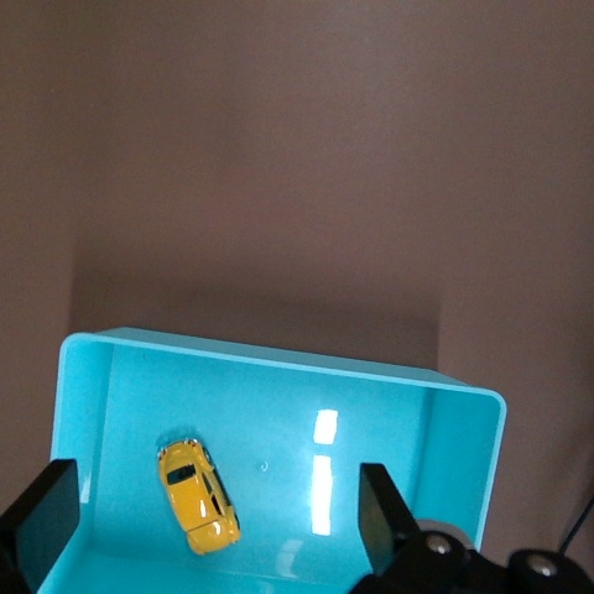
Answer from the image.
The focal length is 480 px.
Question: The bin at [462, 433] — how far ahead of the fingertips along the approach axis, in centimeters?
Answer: About 22.1 centimeters, forward only.

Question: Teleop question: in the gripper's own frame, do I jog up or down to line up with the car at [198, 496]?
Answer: For pointing at the car at [198, 496], the required vertical shift in the tool frame is down.

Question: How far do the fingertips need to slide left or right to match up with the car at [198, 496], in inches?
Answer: Roughly 1.4 inches to the left.

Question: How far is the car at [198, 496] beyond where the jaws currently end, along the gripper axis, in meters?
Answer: The car at [198, 496] is 0.235 meters ahead.

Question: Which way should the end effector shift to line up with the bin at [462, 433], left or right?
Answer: Pretty sure it's right.

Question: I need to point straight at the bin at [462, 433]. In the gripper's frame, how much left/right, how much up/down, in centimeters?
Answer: Move the gripper 18.5 centimeters to the right and 7.8 centimeters down.

